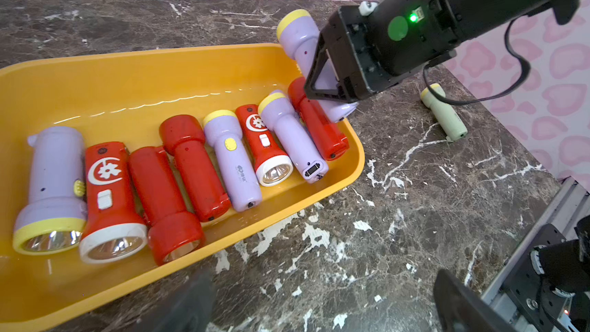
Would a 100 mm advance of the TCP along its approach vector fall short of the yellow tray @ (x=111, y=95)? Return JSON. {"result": true}
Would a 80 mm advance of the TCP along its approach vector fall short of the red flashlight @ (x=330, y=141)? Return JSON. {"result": true}
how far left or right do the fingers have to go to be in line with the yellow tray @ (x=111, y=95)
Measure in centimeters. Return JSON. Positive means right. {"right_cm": -26.5}
